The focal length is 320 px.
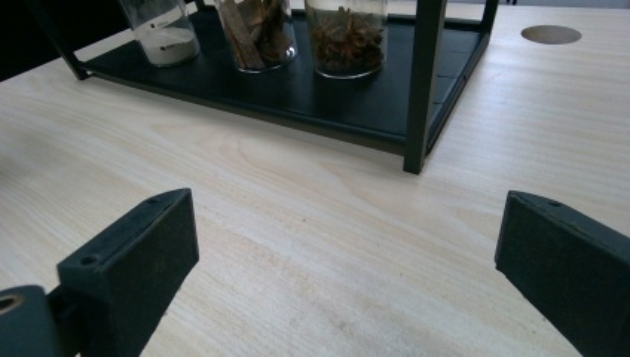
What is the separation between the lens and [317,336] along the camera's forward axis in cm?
13.3

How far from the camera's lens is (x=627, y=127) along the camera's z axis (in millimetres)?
202

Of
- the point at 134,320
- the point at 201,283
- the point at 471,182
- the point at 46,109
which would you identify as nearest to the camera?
the point at 134,320

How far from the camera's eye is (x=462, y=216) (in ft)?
0.549

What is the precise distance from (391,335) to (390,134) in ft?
0.369

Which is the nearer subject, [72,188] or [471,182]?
[471,182]

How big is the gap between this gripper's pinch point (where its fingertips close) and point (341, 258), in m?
0.056

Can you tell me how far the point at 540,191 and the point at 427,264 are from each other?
80mm

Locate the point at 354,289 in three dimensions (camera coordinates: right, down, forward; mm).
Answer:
(18, 50, 146)

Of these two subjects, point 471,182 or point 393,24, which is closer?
point 471,182

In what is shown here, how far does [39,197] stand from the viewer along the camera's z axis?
0.725 ft

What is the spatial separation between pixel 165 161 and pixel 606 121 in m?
0.300

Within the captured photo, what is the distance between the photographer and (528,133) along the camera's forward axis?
20.9 centimetres

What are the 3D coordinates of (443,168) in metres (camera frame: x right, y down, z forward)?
(0.078, -0.006, 0.194)

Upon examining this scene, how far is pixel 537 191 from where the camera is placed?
0.174m

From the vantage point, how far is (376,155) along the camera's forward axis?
0.211 metres

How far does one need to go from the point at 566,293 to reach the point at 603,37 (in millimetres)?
337

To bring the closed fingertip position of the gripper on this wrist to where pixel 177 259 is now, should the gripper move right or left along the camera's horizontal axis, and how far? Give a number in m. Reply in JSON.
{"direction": "left", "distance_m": 0.039}

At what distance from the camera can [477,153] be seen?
0.658 ft

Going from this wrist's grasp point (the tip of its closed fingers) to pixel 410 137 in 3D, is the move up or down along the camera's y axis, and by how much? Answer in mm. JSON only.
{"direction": "up", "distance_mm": 29}

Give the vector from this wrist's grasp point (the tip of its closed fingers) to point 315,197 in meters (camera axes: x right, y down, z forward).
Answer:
(-0.008, 0.004, 0.077)

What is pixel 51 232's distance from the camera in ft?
0.638

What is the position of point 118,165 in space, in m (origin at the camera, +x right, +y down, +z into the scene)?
(-0.145, -0.010, 0.237)

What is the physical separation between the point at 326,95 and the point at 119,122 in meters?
0.184

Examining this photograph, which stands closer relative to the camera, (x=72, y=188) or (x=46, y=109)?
(x=72, y=188)

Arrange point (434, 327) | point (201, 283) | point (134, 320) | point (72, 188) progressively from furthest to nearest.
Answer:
point (72, 188) → point (201, 283) → point (434, 327) → point (134, 320)

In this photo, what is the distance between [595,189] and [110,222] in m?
0.274
